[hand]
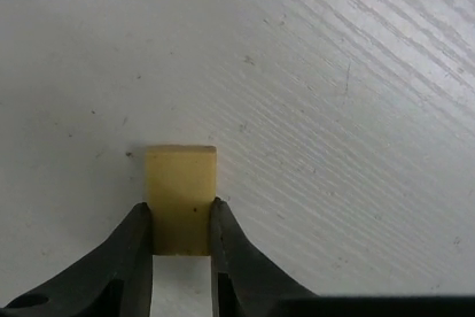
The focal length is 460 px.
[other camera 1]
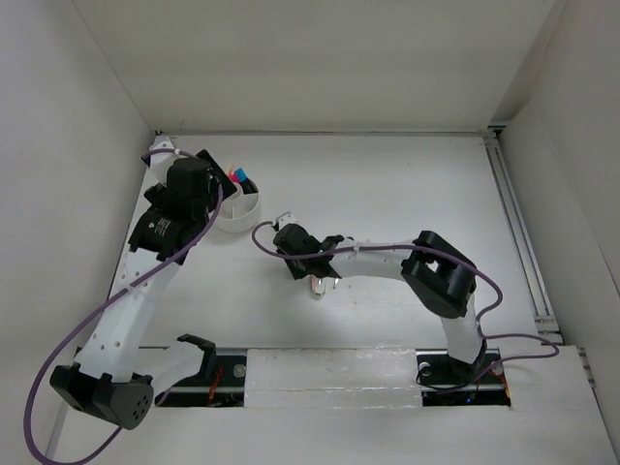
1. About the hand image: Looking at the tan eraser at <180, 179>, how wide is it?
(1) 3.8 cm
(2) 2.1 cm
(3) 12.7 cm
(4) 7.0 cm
2
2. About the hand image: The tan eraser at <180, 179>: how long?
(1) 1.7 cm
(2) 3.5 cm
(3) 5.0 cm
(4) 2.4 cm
2
